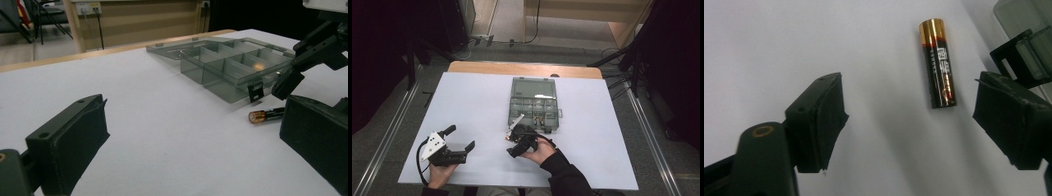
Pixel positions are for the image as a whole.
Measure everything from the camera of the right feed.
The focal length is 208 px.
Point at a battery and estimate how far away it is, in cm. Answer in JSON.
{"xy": [938, 62], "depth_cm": 11.2}
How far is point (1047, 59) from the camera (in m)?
0.093
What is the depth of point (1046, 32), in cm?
9.1
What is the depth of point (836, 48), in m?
0.128
